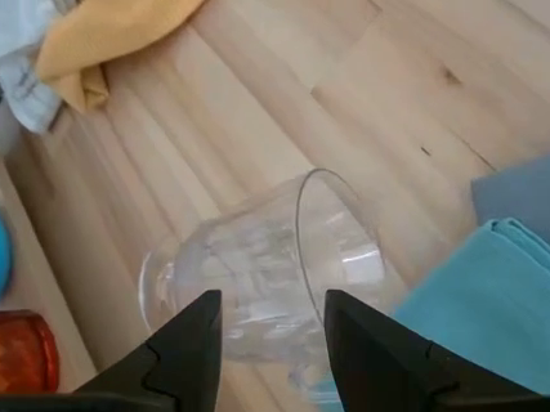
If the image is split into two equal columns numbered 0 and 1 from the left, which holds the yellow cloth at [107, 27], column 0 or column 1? column 0
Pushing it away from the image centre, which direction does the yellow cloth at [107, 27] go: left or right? left
